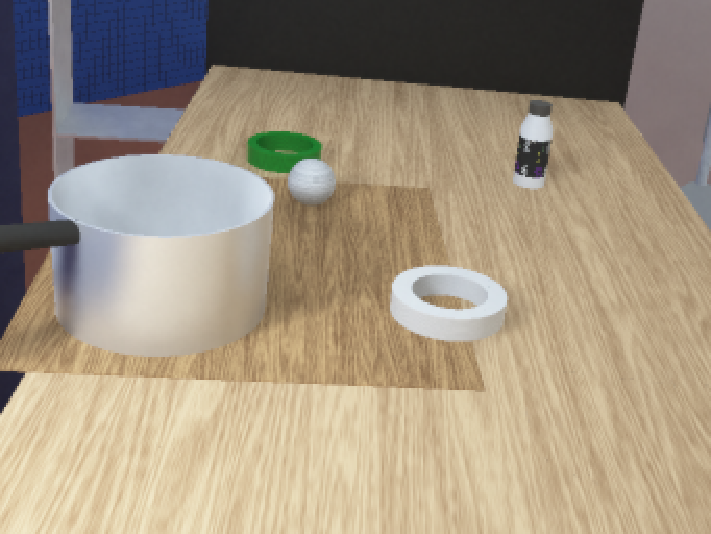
**I want to know how far the spot at (276, 293) is from the camera. Report lengths in cm. Round it.**
105 centimeters

**From where this photo was taken, how far away is the spot at (557, 411)? Report lengths in cm. Round it.**
89 centimeters

**Next: the spot at (136, 176) or the bottle located at (534, 147), which is closer to the camera?**
the spot at (136, 176)

